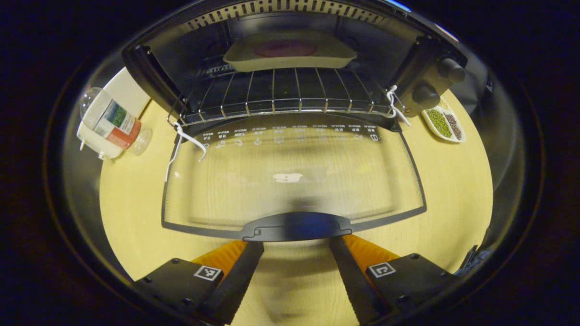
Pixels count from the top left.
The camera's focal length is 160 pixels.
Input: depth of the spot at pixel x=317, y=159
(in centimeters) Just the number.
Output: 17.4
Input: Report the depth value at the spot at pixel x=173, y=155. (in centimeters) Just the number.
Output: 17.7
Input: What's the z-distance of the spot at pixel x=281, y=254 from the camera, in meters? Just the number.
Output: 0.135
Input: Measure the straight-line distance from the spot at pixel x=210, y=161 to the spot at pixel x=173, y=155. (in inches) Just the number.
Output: 2.8
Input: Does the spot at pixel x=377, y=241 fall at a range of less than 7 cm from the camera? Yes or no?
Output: No.
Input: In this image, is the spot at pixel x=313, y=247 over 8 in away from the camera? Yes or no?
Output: No.
